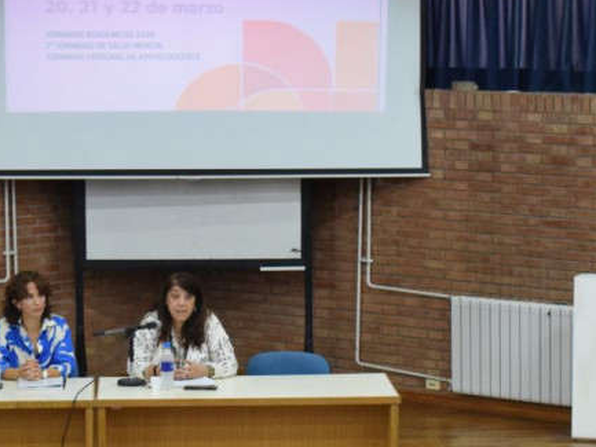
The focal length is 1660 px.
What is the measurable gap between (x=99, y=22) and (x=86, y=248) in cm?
147

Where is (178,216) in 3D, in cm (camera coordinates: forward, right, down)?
(1084, -78, -4)

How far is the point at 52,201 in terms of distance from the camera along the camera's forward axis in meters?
11.1

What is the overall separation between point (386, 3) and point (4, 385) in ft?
12.8

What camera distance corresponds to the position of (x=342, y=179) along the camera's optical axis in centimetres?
1126

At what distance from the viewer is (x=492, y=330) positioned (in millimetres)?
10713

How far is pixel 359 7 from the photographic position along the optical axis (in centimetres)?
1061

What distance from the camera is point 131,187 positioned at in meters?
10.8

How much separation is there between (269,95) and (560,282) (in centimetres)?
220

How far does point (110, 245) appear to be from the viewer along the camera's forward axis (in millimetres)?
10847

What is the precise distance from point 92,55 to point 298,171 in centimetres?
148

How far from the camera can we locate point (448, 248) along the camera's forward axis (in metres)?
11.0

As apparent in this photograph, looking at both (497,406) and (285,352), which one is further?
(497,406)

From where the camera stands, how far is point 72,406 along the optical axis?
779cm

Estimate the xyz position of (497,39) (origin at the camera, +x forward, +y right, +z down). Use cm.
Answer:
(1084, 130, -119)

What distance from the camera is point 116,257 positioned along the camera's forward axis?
1087 centimetres

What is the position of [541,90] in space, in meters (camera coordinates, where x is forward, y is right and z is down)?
(10.68, 1.56, -0.85)

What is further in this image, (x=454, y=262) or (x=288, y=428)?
(x=454, y=262)

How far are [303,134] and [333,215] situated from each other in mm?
848

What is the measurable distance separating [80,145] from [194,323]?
99.8 inches
